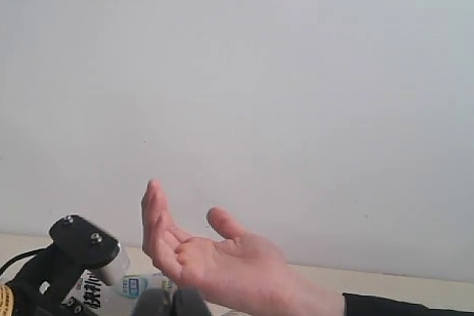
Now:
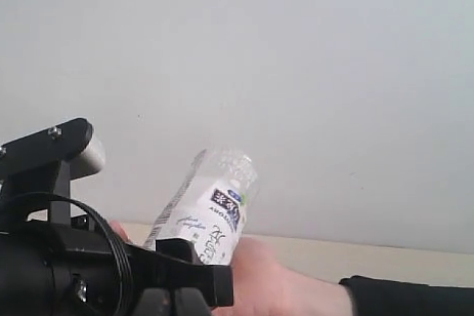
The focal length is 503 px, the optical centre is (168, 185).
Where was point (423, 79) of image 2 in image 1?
[425, 109]
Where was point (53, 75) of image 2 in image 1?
[60, 100]
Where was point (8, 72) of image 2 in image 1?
[16, 97]
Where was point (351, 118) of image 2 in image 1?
[354, 146]
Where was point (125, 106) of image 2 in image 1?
[130, 131]
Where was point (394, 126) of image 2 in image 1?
[397, 155]
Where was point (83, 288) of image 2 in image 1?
moved
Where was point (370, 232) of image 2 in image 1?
[373, 259]
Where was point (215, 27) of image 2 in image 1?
[220, 56]
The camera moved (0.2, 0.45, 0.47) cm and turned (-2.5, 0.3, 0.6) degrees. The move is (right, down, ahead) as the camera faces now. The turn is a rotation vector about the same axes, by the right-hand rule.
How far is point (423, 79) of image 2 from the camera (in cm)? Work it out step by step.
In image 1: (425, 109)
Lens distortion: small
With the camera's turn undone = (425, 109) rotated by (2.5, -0.3, -0.6) degrees = (423, 84)
Shift in y = 84 − 79 = 5 px, too small to triangulate
Depth ≈ 59.1 cm
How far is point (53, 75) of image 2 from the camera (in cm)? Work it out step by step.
In image 1: (60, 100)
Lens distortion: small
With the camera's turn undone = (60, 100) rotated by (2.5, -0.3, -0.6) degrees = (55, 78)
Shift in y = 78 − 75 = 3 px, too small to triangulate
Depth ≈ 69.6 cm
